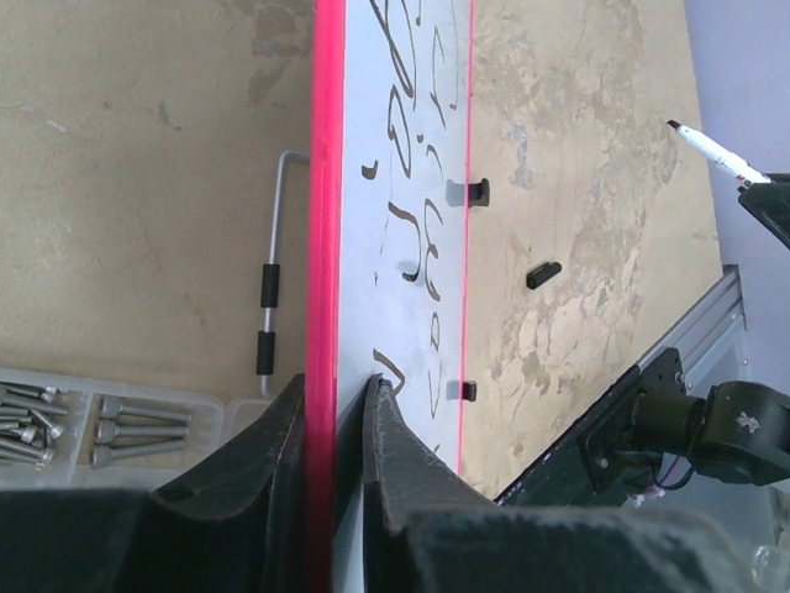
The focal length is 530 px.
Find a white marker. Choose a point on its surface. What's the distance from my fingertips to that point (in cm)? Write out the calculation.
Where the fingertips would meet: at (338, 388), depth ≈ 14.8 cm
White marker: at (727, 161), depth ≈ 28.2 cm
Ahead = object depth − fingertip depth = 28.2 − 14.8 = 13.4 cm
Right of the fingertips ≈ 20.1 cm
Down from the fingertips ≈ -9.9 cm
Total distance = √(ahead² + right² + down²) = √(13.4² + 20.1² + (-9.9)²) = 26.1 cm
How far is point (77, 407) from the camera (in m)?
0.264
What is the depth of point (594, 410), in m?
0.541
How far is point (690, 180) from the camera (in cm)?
64.4
